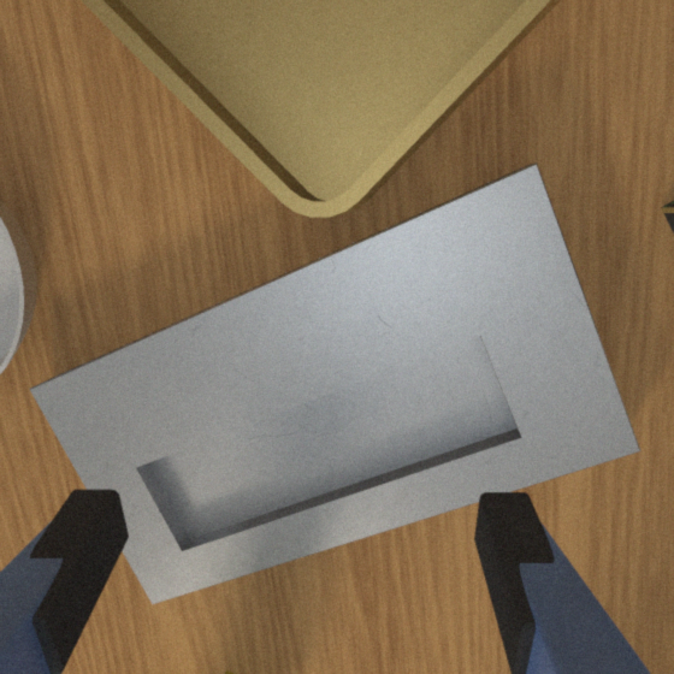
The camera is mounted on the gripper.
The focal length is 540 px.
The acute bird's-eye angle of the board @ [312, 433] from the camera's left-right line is 24 deg.
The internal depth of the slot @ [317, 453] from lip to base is 0.7 cm.
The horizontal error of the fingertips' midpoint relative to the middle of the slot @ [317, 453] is 2.0 cm.
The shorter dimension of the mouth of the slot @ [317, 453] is 3.5 cm.
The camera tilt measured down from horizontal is 74 deg.
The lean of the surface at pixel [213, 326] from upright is 90 deg.
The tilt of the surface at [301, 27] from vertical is 90 deg.
